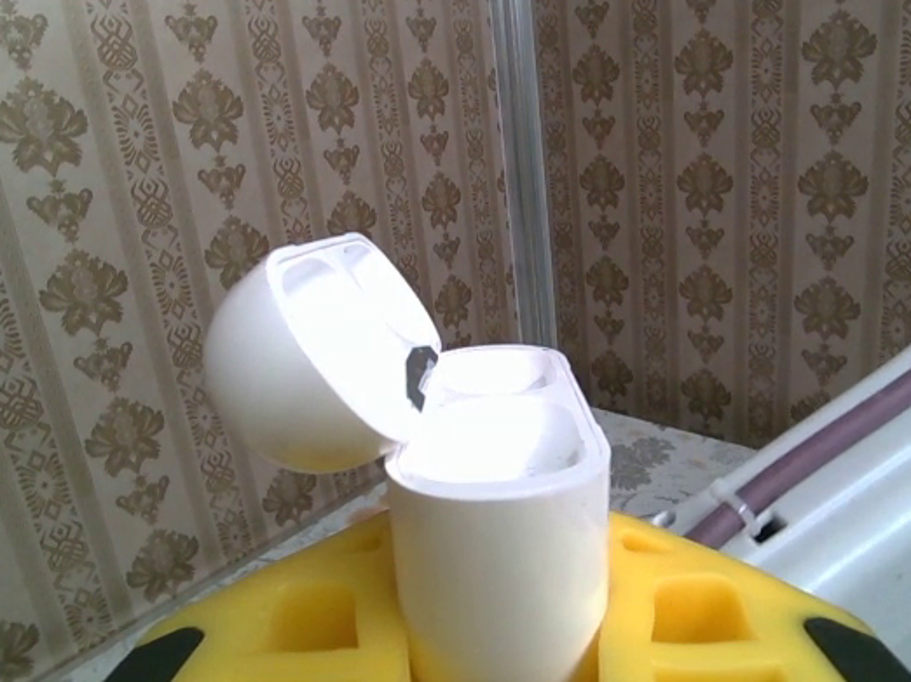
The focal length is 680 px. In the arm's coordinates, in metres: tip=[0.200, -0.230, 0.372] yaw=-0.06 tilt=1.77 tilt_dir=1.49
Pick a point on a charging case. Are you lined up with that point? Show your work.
Charging case: at (498, 525)
Going straight down, the gripper lands at: (502, 548)
Offset right in the image ≈ 0.002 m
Offset up in the image ≈ -0.031 m (measured in the arm's xy plane; from this camera angle, the point appears above the landing spot)
Image right, in the arm's axes = (cos(yaw), sin(yaw)) = (cos(-0.06), sin(-0.06)) = (0.998, -0.060)
Image up, in the arm's axes = (-sin(yaw), cos(yaw)) = (0.060, 0.998)
Move = offset right × image right + offset up × image up = 0.002 × (0.998, -0.060) + (-0.031) × (0.060, 0.998) = (0.000, -0.031) m
Target = tip + move = (0.200, -0.230) + (0.000, -0.031) = (0.200, -0.261) m
Distance to move = √(0.000² + (-0.031)²) = 0.031 m
Lined up (within 0.02 m)? 0.031 ≥ 0.02, so no
